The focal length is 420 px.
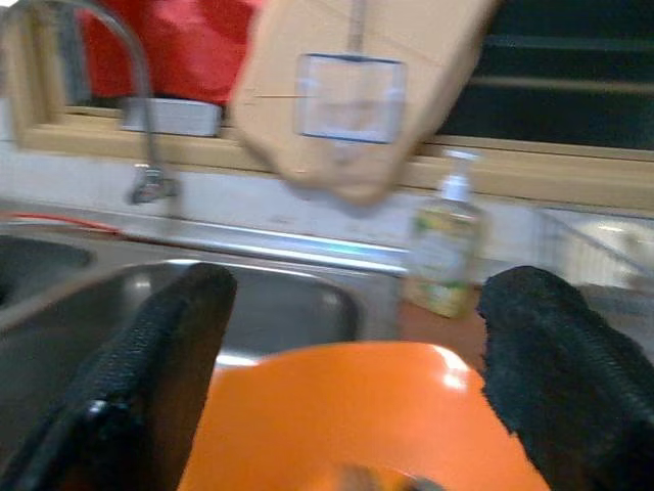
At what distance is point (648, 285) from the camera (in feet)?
1.361

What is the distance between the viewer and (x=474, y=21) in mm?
516

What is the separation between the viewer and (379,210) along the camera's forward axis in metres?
0.591

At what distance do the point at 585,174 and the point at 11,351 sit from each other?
69.3 cm

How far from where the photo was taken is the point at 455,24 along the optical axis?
516mm

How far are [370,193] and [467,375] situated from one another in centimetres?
34.9

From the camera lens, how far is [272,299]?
0.555 metres

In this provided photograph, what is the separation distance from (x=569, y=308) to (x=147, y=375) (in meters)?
0.072

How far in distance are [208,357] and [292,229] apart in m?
0.547

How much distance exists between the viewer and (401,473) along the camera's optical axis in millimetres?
241

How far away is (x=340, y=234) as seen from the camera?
614 mm

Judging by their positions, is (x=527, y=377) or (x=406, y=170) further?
(x=406, y=170)

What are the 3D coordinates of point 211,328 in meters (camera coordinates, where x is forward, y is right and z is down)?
(0.084, -0.024, 0.018)

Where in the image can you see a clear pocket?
[351,97]

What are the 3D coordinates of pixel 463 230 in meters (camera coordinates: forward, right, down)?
(0.437, 0.146, -0.012)

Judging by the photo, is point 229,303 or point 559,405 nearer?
point 559,405

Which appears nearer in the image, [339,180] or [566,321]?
[566,321]

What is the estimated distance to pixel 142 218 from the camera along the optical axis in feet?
2.199
